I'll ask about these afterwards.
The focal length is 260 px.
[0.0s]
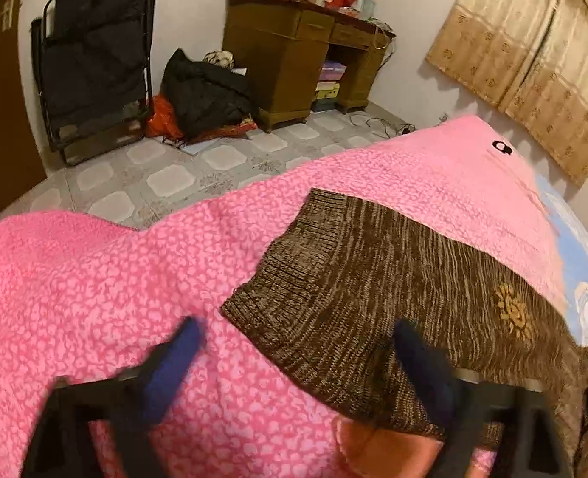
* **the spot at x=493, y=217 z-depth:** 9.8 inches
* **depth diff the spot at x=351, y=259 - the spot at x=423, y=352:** 2.8 inches
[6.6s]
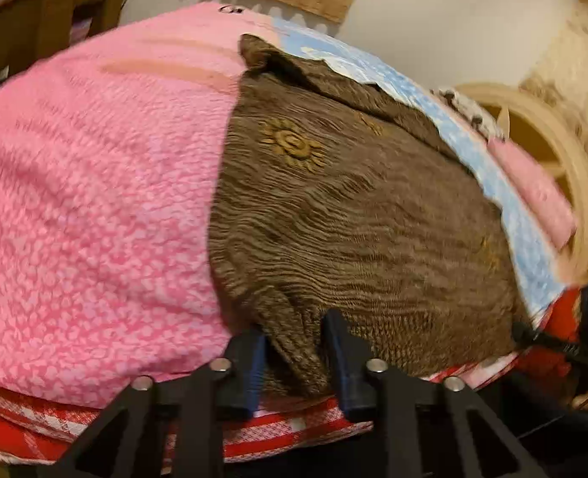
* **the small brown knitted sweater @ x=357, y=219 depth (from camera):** 7.0 inches
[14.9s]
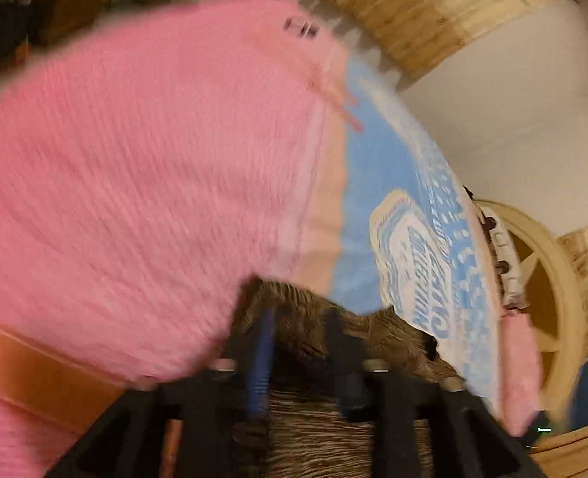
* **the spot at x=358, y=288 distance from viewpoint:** 9.5 inches
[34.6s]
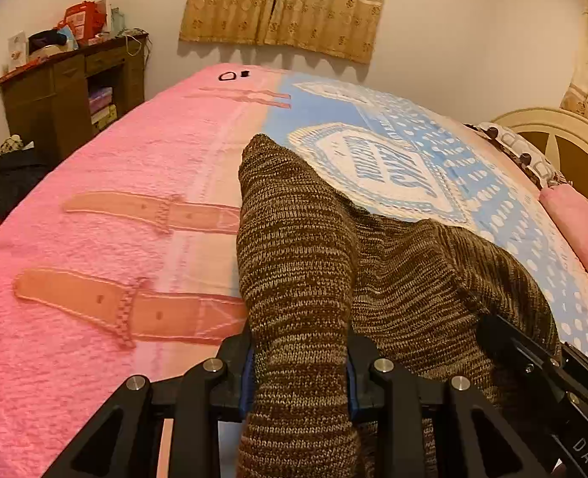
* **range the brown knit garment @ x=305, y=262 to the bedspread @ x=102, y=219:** 9.3 inches
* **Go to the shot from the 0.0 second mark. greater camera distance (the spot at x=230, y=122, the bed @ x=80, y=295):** The spot at x=230, y=122
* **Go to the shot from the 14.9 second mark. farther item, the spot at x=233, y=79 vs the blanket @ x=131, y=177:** The spot at x=233, y=79
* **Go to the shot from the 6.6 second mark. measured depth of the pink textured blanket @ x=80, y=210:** 3.7 inches
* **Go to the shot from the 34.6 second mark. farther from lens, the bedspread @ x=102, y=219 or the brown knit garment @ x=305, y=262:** The bedspread
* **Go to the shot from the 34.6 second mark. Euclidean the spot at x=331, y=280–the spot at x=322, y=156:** 13.4 inches
